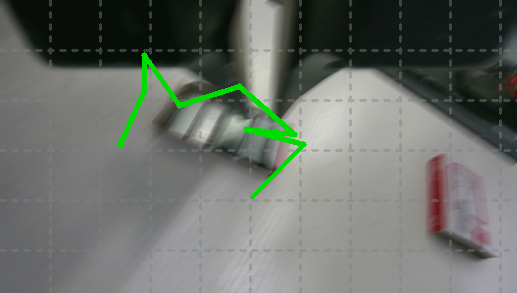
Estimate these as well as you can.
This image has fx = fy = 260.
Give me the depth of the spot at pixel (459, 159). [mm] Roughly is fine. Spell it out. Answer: Two hundred thirty-two millimetres
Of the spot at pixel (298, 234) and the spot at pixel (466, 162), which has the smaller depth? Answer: The spot at pixel (298, 234)
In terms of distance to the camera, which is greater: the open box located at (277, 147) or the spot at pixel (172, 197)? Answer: The open box located at (277, 147)
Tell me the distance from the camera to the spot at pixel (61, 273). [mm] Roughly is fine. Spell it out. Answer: One hundred seven millimetres
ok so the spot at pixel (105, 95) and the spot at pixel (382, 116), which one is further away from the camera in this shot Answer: The spot at pixel (382, 116)
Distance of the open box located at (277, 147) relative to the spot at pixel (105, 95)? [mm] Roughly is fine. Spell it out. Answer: One hundred six millimetres
